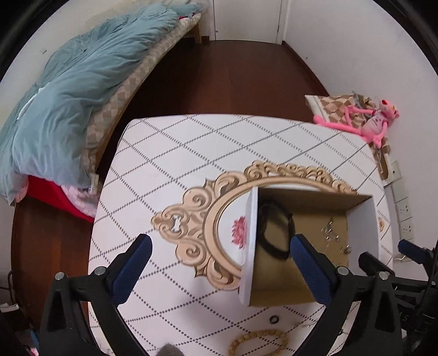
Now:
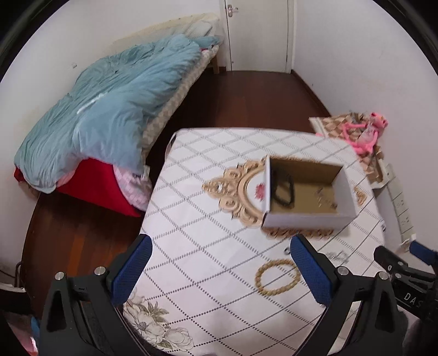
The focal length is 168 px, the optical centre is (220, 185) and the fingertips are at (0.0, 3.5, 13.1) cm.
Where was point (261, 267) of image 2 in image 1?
[238, 339]
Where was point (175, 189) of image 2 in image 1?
[117, 222]
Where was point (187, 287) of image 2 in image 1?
[149, 351]
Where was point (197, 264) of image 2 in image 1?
[155, 330]
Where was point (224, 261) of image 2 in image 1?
[189, 330]
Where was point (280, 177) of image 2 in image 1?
[273, 207]
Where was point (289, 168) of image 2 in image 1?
[289, 198]
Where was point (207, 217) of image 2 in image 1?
[161, 271]
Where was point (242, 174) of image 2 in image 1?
[213, 198]
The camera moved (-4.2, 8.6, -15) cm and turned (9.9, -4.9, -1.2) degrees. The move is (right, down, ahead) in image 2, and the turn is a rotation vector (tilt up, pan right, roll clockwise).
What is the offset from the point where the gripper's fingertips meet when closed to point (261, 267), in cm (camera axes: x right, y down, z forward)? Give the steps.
In image 1: (238, 339)
Lens distortion: too large to triangulate
Depth ≈ 26.4 cm
Right of the camera ≈ 7.3 cm
Down from the camera ≈ 14.3 cm
From the fingertips = (right, down, depth) − fingertips = (7.3, 14.3, 26.4) − (0.0, 3.5, 13.1) = (7.3, 10.8, 13.3) cm
Would closing now pinch that exact spot? no
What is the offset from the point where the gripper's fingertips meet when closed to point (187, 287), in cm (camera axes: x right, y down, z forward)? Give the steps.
In image 1: (149, 351)
Lens distortion: too large to triangulate
Depth ≈ 25.4 cm
Right of the camera ≈ -5.7 cm
Down from the camera ≈ 18.1 cm
From the fingertips = (right, down, depth) − fingertips = (-5.7, 18.1, 25.4) − (0.0, 3.5, 13.1) = (-5.7, 14.6, 12.3) cm
Would closing now pinch that exact spot? no
